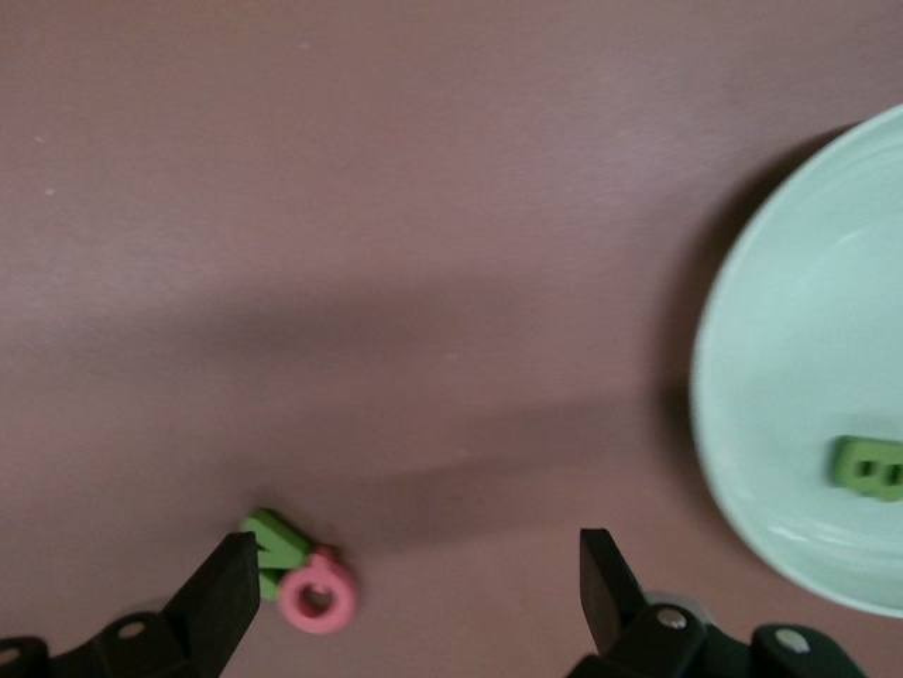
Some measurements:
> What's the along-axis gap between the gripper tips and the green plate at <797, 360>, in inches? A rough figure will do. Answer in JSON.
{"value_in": 2}
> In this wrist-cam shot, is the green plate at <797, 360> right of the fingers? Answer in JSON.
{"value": true}
